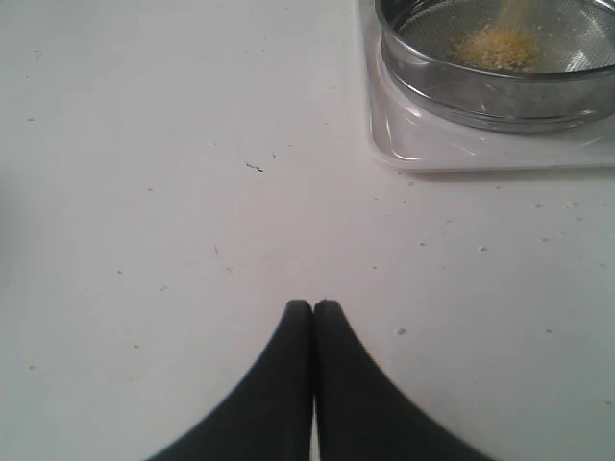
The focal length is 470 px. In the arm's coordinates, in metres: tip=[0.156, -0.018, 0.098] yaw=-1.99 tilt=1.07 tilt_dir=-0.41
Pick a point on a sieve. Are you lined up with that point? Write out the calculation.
Sieve: at (564, 90)
Going straight down, the gripper lands at: (313, 449)
Offset right in the image ≈ 0.149 m
Offset up in the image ≈ 0.180 m
Image right, in the arm's axes = (cos(yaw), sin(yaw)) = (cos(-1.99), sin(-1.99)) = (-0.407, -0.913)
Image up, in the arm's axes = (-sin(yaw), cos(yaw)) = (0.913, -0.407)
Move = offset right * image right + offset up * image up = 0.149 * (-0.407, -0.913) + 0.180 * (0.913, -0.407) = (0.104, -0.209) m
Target = tip + move = (0.156, -0.018) + (0.104, -0.209) = (0.260, -0.227) m
Length of the move = sqrt(0.104^2 + (-0.209)^2) = 0.233 m
Lined up (within 0.02 m)? 0.233 >= 0.02, so no
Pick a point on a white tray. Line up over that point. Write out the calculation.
White tray: at (417, 141)
Going straight down, the gripper lands at: (313, 449)
Offset right in the image ≈ 0.074 m
Offset up in the image ≈ 0.191 m
Image right, in the arm's axes = (cos(yaw), sin(yaw)) = (cos(-1.99), sin(-1.99)) = (-0.407, -0.913)
Image up, in the arm's axes = (-sin(yaw), cos(yaw)) = (0.913, -0.407)
Move = offset right * image right + offset up * image up = 0.074 * (-0.407, -0.913) + 0.191 * (0.913, -0.407) = (0.144, -0.145) m
Target = tip + move = (0.156, -0.018) + (0.144, -0.145) = (0.300, -0.163) m
Length of the move = sqrt(0.144^2 + (-0.145)^2) = 0.204 m
Already lined up (within 0.02 m)? 0.204 >= 0.02, so no
